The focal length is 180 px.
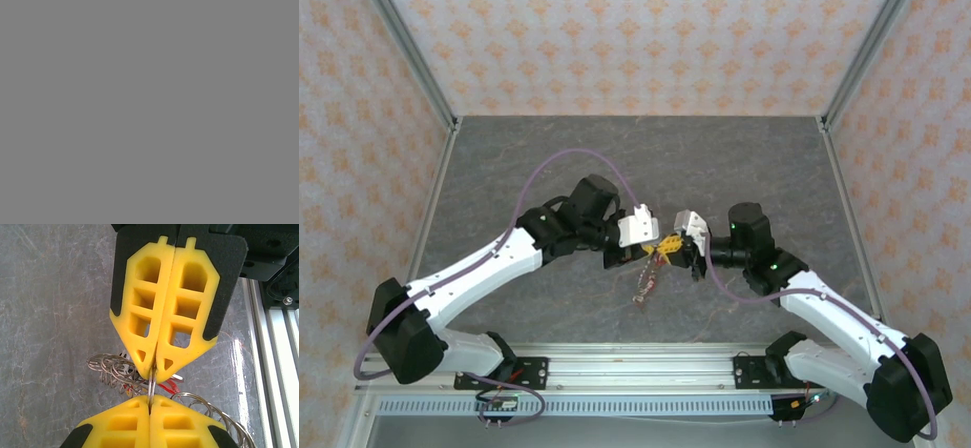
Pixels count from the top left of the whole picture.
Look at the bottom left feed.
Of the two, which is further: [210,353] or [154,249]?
[210,353]

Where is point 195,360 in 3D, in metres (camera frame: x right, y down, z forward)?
(0.079, 0.040, 0.299)

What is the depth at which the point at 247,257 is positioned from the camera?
102mm

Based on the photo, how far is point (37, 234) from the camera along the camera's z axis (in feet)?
1.53

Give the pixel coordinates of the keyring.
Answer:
[150,385]

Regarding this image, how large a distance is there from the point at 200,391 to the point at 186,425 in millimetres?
225

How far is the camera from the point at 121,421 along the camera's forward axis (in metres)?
0.07

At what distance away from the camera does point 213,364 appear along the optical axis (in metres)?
0.29

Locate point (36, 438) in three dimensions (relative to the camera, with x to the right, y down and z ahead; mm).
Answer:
(-168, 156, 277)

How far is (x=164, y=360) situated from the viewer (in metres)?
0.09

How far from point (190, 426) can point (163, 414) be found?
0.01m

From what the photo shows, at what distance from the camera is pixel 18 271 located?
42.2 centimetres

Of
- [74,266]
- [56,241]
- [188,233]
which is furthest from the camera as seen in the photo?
[56,241]

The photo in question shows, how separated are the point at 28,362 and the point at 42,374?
3.9 cm

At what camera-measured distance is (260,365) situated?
0.945 feet

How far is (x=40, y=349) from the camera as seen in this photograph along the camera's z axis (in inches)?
13.26

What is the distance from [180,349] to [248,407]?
0.25m

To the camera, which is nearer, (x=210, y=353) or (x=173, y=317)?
(x=173, y=317)
